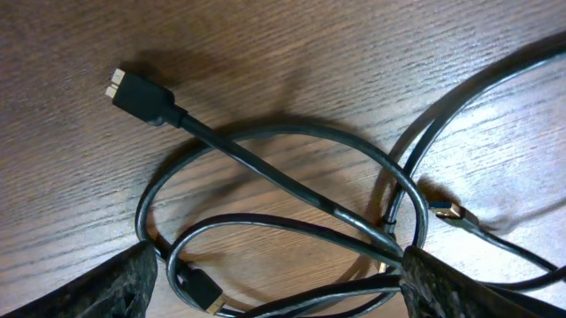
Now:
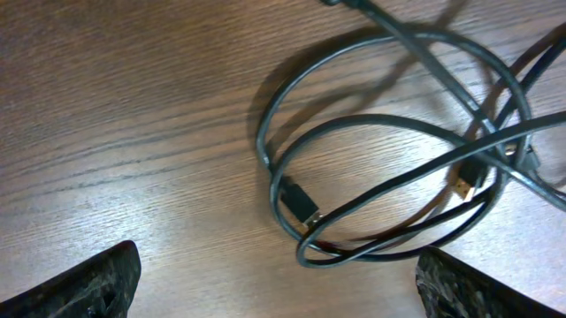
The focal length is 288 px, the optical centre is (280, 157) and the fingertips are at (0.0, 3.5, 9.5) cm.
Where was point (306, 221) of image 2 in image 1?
[210, 308]
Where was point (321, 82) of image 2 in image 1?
[190, 180]
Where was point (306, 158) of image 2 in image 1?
[202, 244]
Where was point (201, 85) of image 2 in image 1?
[67, 194]
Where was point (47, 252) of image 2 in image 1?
out of view
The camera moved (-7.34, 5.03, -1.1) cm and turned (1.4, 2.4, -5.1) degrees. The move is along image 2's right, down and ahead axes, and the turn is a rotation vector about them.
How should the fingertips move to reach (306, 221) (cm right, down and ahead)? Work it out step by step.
Match in image 1: (210, 308)
Lens distortion: small
With the camera's turn undone = (210, 308) rotated by (-1.4, -2.4, 5.1) degrees = (182, 311)
Parallax in x = 182 - 306 = -124 px
Pixels from centre = 182 - 280 = -98 px
Depth = (focal length · move right - pixels from centre · move ahead) / parallax = (288 · (-7.34) - (-98) · (-1.1)) / (-124) = (-2113.92 - 107.8) / (-124) = -2221.72 / (-124) = 17.9 cm
Right of the camera = (x - centre x) · depth / focal length = (306 - 280) · 17.9 / 288 = 1.6 cm
Down from the camera = (y - centre y) · depth / focal length = (221 - 157) · 17.9 / 288 = 4.0 cm
From the fingertips = (right, down, depth) - fingertips = (1.6, 4.0, 17.9) - (0.0, 3.5, 9.5) = (1.6, 0.5, 8.4) cm
Between the fingers? no
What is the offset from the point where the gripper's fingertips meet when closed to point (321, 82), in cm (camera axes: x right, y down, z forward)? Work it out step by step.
Match in image 1: (190, 180)
Lens distortion: small
With the camera's turn undone = (190, 180) rotated by (-1.4, -2.4, 5.1) degrees = (174, 179)
Parallax in x = 174 - 321 = -147 px
Pixels from centre = 174 - 280 = -106 px
Depth = (focal length · move right - pixels from centre · move ahead) / parallax = (288 · (-7.34) - (-106) · (-1.1)) / (-147) = (-2113.92 - 116.6) / (-147) = -2230.52 / (-147) = 15.2 cm
Right of the camera = (x - centre x) · depth / focal length = (321 - 280) · 15.2 / 288 = 2.2 cm
Down from the camera = (y - centre y) · depth / focal length = (82 - 157) · 15.2 / 288 = -4.0 cm
From the fingertips = (right, down, depth) - fingertips = (2.2, -4.0, 15.2) - (0.0, 3.5, 9.5) = (2.2, -7.5, 5.7) cm
Between the fingers? no
